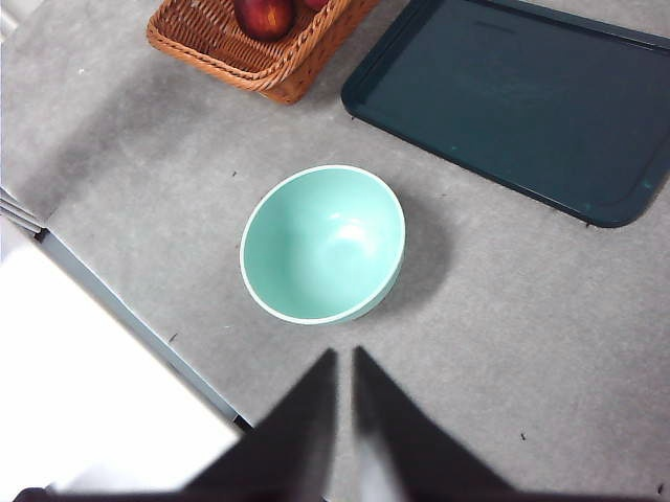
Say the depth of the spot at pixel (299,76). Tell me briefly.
Approximately 43.1 centimeters.
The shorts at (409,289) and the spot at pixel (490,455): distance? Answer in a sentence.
The camera can't see the shorts from here.
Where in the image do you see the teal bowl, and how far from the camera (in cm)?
(322,243), 38.5 centimeters
